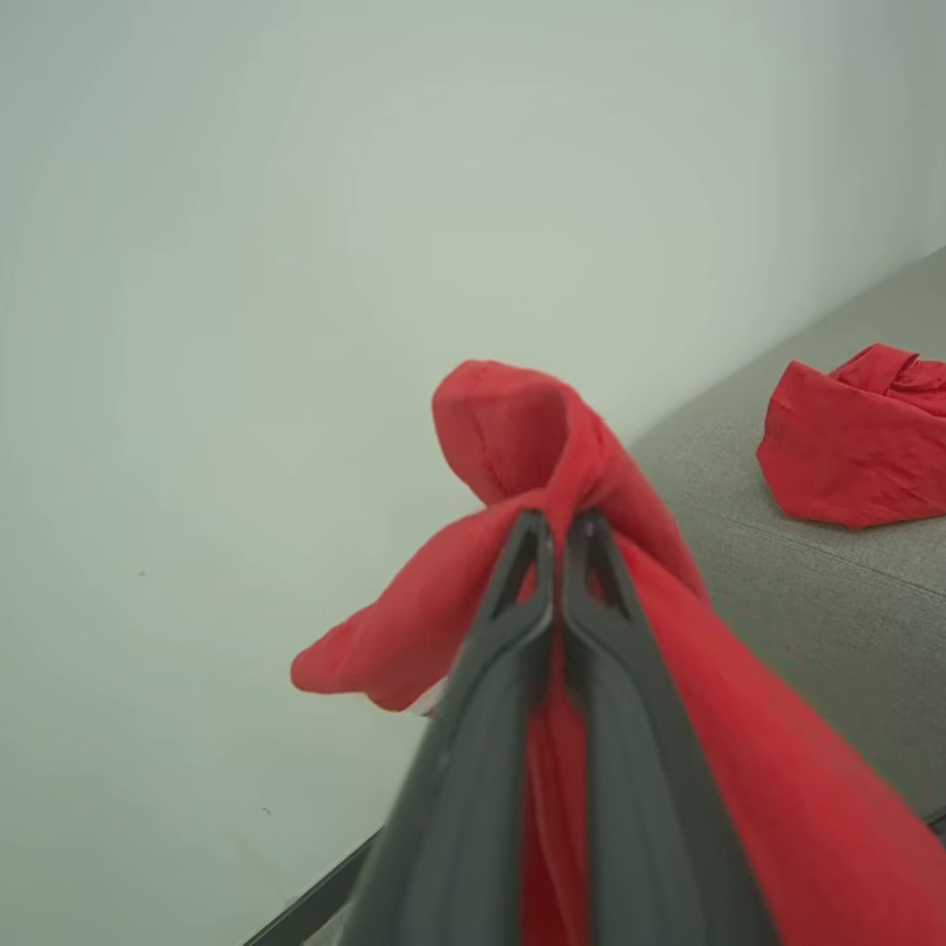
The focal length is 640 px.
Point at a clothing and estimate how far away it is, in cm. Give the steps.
Pixel: (888, 448)
Edge pixels: (898, 350), (926, 517)
Span in pixels = sqrt((926 - 898)**2 + (517 - 350)**2) = 169 px
Real span ~ 12.7 cm
Distance from the camera = focal length * real span / span in pixels = 640 * 12.7 / 169 = 48.1 cm
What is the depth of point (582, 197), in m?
0.619
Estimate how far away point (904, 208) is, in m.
1.119
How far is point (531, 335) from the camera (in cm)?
62.4
